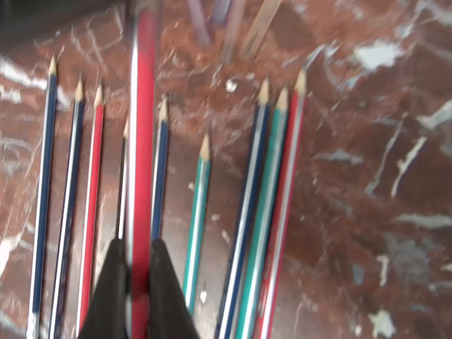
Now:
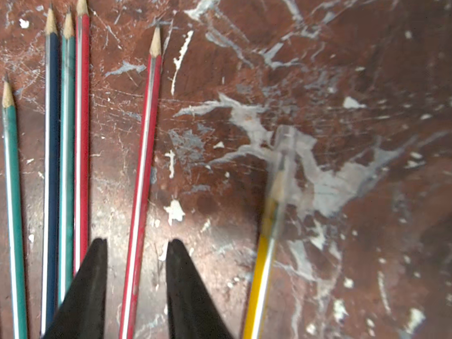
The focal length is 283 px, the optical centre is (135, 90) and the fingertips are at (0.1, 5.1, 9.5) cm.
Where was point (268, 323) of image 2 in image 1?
out of view
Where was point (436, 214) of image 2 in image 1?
out of view
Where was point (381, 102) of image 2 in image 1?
out of view
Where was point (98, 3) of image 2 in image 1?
[314, 87]
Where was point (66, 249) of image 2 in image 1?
[249, 323]
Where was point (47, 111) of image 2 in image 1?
[249, 175]
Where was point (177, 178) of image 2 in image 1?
[390, 287]
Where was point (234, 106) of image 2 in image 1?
out of view
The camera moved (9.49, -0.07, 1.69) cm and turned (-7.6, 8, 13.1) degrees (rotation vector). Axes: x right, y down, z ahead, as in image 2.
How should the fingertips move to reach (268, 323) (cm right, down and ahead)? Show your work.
Same point in image 1: out of view, so can't triangulate
Depth ≈ 13.3 cm
Right of the camera ≈ 6.3 cm
Down from the camera ≈ 10.2 cm
From the fingertips = (right, down, depth) − fingertips = (6.3, 10.2, 13.3) − (0.1, 5.1, 9.5) = (6.2, 5.1, 3.8) cm
Between the fingers? no
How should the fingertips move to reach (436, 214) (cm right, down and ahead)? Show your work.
Same point in image 1: out of view, so can't triangulate
Depth ≈ 12.1 cm
Right of the camera ≈ 13.0 cm
Down from the camera ≈ 5.0 cm
From the fingertips = (right, down, depth) − fingertips = (13.0, 5.0, 12.1) − (0.1, 5.1, 9.5) = (12.9, -0.1, 2.6) cm
Between the fingers? no
